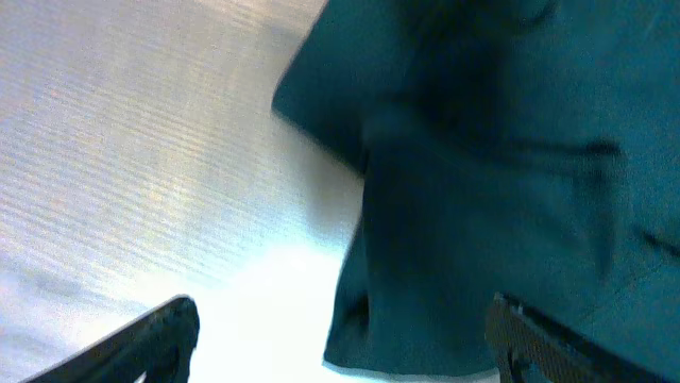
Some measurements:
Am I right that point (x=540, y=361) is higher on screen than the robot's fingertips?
no

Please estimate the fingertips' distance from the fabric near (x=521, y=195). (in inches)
5.9in

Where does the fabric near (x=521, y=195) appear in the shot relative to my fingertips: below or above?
above

